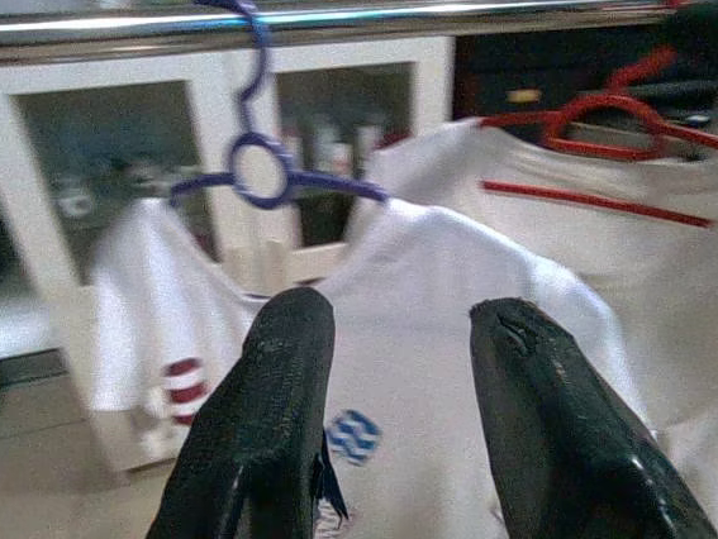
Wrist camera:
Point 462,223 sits 24 cm from the camera.
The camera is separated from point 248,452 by 6 cm.
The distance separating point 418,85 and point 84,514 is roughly 96 cm.
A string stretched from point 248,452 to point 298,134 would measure 83 cm.
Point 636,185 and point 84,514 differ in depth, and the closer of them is point 636,185.
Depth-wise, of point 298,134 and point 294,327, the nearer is point 294,327.
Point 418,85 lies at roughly 84 cm from the camera.
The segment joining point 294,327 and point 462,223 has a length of 18 cm.
